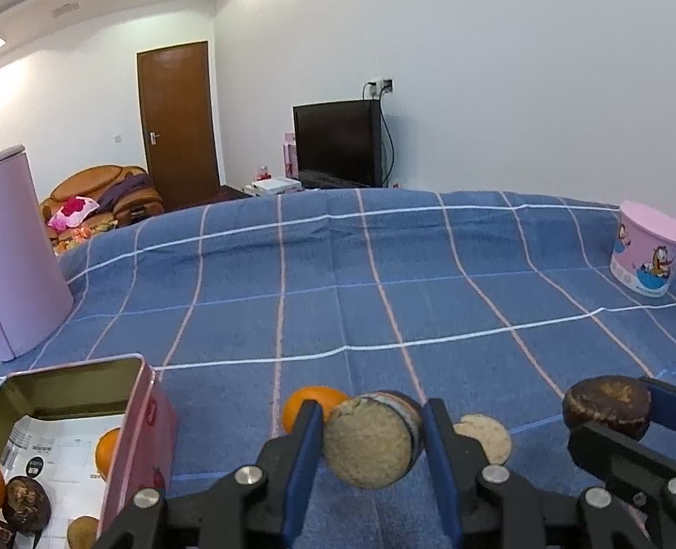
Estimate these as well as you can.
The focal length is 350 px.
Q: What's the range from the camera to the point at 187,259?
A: 35.6 cm
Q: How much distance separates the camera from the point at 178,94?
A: 346.8 cm
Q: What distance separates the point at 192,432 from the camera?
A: 18.1 cm
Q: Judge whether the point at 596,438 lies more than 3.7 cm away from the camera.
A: Yes
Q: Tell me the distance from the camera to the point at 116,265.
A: 36.4 cm
